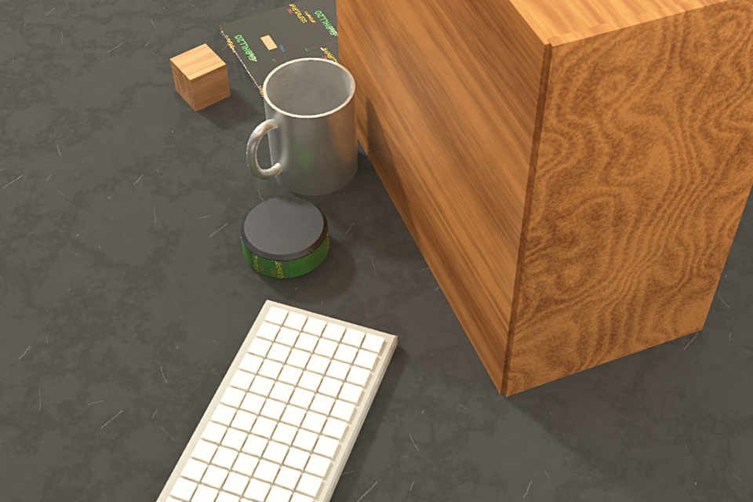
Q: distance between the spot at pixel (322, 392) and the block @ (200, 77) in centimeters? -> Estimated: 42.3 cm.
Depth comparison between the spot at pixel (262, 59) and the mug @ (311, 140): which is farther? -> The farther one is the spot at pixel (262, 59).
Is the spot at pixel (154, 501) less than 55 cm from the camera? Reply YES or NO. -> NO
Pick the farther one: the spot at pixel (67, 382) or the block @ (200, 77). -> The block @ (200, 77) is more distant.
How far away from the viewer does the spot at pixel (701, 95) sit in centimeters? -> 76.3 cm, roughly.
